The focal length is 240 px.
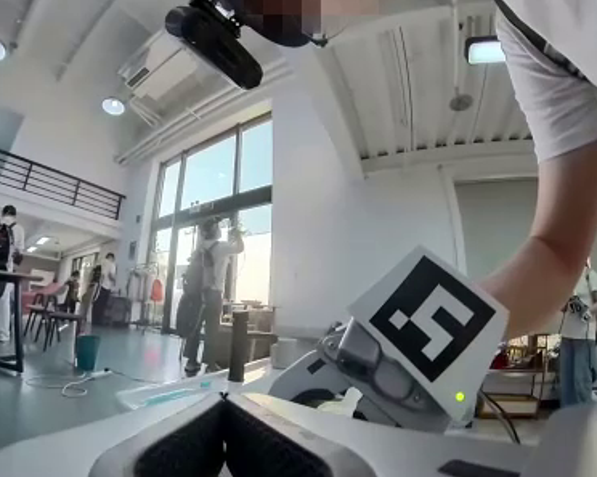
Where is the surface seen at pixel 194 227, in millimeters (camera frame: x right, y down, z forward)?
(-2107, -278, 4738)

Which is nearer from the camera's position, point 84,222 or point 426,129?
point 426,129

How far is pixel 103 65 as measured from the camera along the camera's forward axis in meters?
4.059

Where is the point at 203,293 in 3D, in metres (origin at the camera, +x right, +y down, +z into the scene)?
(-0.927, 0.535, 2.225)

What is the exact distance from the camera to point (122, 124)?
5.723 meters

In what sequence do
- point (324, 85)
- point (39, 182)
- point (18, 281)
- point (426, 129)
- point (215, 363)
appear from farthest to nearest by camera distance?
1. point (39, 182)
2. point (426, 129)
3. point (215, 363)
4. point (324, 85)
5. point (18, 281)

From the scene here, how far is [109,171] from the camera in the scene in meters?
5.373

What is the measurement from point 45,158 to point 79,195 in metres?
1.266

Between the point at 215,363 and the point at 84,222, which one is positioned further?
the point at 84,222

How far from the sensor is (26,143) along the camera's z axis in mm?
3230

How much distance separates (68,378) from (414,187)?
14.153 ft

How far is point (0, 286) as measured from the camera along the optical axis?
4.160 ft

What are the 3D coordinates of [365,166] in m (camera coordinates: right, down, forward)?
(0.936, -0.994, 3.486)

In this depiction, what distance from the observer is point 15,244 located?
1.522 meters

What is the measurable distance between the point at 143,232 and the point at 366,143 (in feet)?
16.472

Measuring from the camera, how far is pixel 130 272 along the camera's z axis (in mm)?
4667

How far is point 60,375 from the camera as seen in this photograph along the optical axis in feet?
3.662

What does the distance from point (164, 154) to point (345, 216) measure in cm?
488.2

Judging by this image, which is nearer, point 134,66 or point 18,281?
point 18,281

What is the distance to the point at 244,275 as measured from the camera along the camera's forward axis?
4.067 meters

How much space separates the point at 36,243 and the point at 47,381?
6.751m

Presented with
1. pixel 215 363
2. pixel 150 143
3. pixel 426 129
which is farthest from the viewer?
pixel 150 143

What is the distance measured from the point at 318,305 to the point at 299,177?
6.435ft
